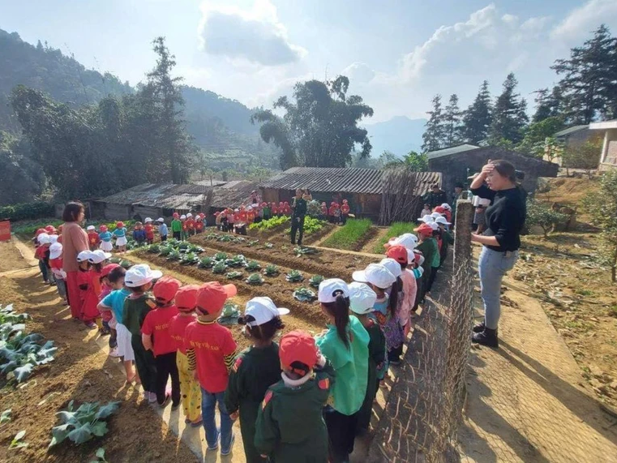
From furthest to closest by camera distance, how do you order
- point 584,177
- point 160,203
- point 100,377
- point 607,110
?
point 607,110, point 160,203, point 584,177, point 100,377

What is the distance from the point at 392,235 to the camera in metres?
12.5

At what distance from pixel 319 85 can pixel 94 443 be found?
42074mm

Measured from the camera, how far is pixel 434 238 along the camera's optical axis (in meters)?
6.58

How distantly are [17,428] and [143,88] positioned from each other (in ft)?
141

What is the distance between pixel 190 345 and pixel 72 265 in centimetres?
411

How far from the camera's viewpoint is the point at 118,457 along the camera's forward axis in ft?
10.1

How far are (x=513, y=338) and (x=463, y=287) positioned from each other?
2547mm

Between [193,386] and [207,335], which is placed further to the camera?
[193,386]

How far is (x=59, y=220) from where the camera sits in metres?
28.8

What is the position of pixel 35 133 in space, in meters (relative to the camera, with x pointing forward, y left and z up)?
(29.80, 26.71, 9.58)

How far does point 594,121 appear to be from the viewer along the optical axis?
36868mm

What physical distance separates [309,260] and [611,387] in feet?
22.5

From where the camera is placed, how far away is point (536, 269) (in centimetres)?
948

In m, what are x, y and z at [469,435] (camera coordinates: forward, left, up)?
(3.47, -1.64, -2.10)

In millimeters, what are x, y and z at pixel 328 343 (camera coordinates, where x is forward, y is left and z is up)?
(2895, -170, -992)

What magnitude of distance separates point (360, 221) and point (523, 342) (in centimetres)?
910

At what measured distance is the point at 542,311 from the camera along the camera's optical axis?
6.68m

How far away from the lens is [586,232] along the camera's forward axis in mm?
13508

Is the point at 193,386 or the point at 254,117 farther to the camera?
the point at 254,117

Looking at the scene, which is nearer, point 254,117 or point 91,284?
point 91,284

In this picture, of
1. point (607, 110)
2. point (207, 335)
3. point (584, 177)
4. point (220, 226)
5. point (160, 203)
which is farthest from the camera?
point (607, 110)

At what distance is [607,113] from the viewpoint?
3523 centimetres
